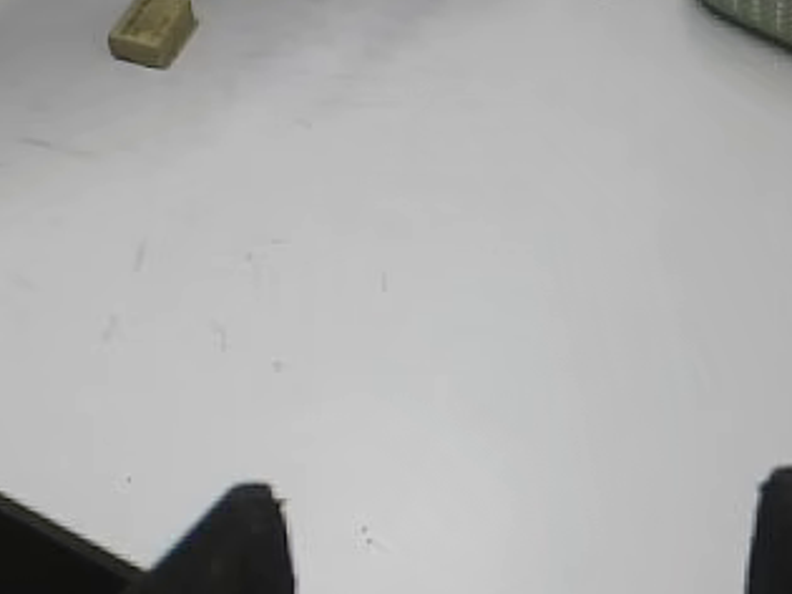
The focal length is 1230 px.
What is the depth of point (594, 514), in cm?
37.4
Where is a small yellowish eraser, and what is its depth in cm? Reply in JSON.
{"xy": [157, 26], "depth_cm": 48.3}
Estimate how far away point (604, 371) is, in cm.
40.6
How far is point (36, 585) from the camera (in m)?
1.105
